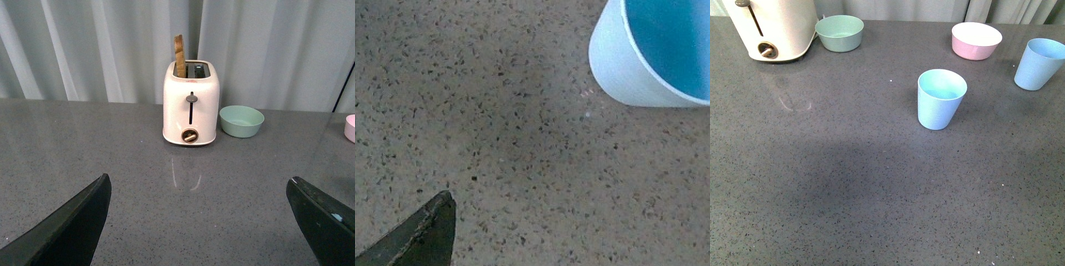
1. fingers to the cup at x=621, y=63 how far
Reply in plain English.
9 cm in a straight line.
